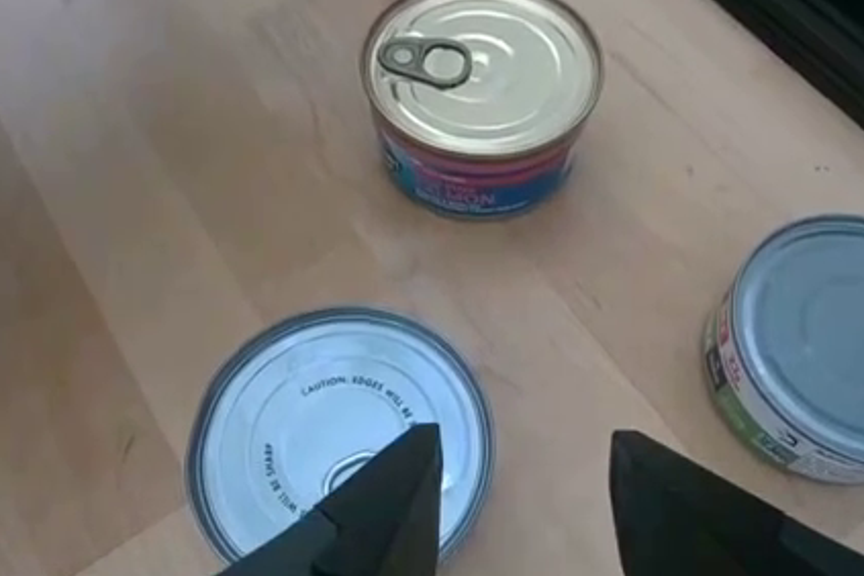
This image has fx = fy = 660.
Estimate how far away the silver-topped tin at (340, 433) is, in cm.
18.5
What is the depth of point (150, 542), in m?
0.20
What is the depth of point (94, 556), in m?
0.20
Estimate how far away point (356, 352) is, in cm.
19.4
